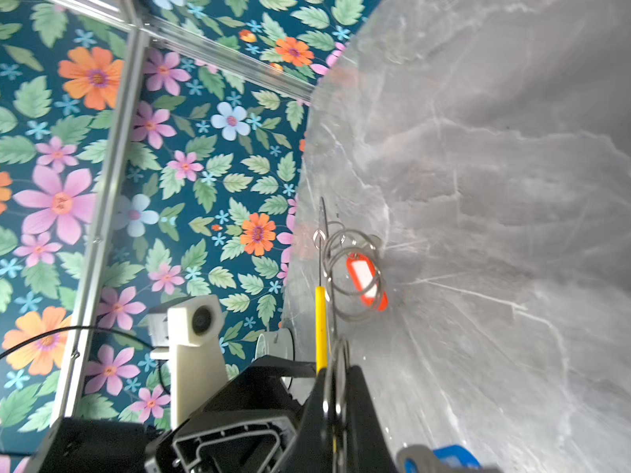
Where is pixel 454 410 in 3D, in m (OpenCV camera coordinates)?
(0.108, 0.125, 0.200)

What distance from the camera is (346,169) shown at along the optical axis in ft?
1.393

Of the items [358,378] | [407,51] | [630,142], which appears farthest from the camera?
[407,51]

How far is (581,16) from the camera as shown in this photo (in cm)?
14.8

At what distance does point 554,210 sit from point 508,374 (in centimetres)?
10.4

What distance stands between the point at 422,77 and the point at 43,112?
2.330 ft

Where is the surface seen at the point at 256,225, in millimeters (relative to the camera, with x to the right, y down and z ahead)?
(-149, -29, 715)

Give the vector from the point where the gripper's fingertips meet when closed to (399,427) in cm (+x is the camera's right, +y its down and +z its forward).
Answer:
(7.3, 12.2, 15.6)

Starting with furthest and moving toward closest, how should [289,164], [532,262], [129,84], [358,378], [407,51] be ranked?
[289,164], [129,84], [407,51], [532,262], [358,378]

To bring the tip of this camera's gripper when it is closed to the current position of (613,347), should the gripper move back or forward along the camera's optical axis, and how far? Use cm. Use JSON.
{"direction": "forward", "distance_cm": 2.7}

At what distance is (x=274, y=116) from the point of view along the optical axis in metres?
0.725

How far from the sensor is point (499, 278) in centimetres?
17.9

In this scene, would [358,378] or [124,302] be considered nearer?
[358,378]

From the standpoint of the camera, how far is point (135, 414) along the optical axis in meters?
0.632

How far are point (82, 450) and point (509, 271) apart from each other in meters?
0.322

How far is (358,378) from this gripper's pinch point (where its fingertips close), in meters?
0.020

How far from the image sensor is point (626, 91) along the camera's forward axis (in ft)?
0.413

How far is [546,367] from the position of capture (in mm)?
148

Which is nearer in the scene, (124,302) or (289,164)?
(124,302)

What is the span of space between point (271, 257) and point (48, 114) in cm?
52.2

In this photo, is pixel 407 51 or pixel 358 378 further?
pixel 407 51

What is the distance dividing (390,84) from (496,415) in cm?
34.8

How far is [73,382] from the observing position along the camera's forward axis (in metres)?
0.563

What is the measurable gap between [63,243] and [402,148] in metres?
0.674

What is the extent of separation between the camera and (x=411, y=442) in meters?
0.236

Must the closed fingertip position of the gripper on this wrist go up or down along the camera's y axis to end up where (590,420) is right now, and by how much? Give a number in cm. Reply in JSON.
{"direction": "down", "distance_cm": 4.2}

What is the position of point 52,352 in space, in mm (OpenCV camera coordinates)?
(-511, 210, 576)
